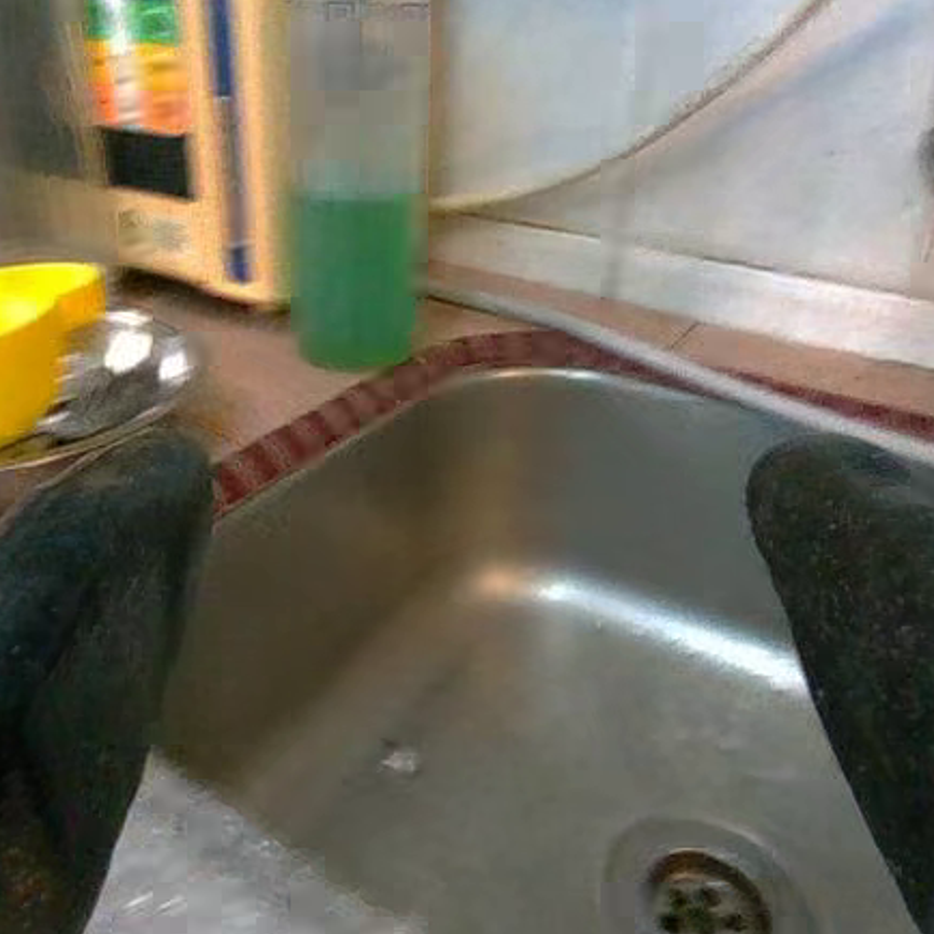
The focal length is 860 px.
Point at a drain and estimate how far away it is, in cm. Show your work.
Location: (709, 907)
Endpoints: (651, 900), (762, 900)
Apparent size = 762 - 651 = 111 px
Physical size: about 4.6 cm
Depth = focal length * physical size / apparent size = 860 * 4.6 / 111 = 35.6 cm
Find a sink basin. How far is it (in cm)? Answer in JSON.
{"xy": [487, 670], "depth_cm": 45.1}
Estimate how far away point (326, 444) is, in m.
0.369
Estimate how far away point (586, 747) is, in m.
0.410
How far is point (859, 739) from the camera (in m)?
0.078
